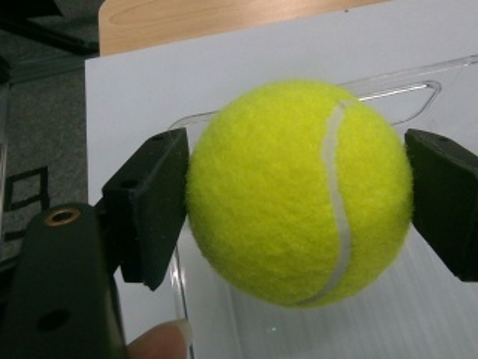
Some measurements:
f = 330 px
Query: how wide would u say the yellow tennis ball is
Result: 6.7 cm
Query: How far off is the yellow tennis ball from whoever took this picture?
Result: 8.2 cm
